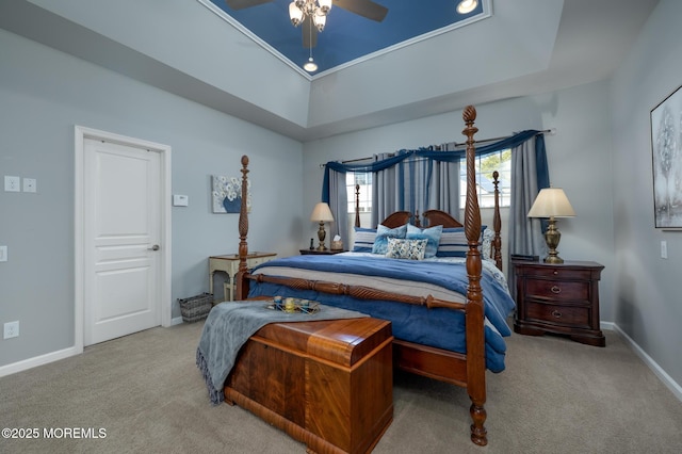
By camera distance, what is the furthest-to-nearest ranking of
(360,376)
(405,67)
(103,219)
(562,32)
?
(405,67) > (103,219) > (562,32) > (360,376)

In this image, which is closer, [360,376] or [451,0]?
[360,376]

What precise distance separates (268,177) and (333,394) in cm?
390

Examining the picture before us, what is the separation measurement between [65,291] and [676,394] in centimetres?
482

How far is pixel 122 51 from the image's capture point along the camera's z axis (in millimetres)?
2695

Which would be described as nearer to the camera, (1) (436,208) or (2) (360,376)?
(2) (360,376)

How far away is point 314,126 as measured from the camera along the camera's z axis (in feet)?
15.3

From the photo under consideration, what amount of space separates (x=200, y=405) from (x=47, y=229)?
2114 mm

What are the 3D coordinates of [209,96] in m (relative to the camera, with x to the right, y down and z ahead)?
(-1.60, -1.59, 3.61)

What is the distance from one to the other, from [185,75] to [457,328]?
136 inches

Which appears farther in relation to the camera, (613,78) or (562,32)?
(613,78)

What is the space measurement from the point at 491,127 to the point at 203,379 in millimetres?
4196

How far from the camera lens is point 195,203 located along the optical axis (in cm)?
379

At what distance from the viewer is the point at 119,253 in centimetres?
316

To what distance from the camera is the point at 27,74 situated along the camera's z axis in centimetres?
250

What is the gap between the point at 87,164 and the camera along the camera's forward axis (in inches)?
114

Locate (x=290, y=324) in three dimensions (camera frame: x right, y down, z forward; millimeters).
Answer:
(-292, 563, 1719)

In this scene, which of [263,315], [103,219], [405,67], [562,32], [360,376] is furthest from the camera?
[405,67]

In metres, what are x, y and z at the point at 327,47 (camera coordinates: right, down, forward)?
(-0.16, -2.13, 3.53)

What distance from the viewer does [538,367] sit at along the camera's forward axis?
7.93ft

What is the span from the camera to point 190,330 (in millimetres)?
3322

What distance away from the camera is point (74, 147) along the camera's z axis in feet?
9.00

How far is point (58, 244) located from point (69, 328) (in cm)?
77
